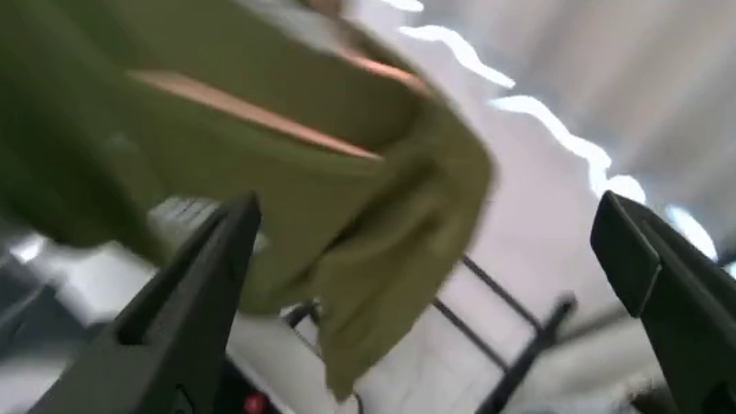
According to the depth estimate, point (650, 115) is 46 in from the camera.
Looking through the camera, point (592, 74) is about 49 in away.
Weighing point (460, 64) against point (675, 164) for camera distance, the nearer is point (675, 164).
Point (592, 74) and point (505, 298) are 27 in apart.
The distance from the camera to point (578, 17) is 46 in.
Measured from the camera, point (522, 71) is 55 in away.
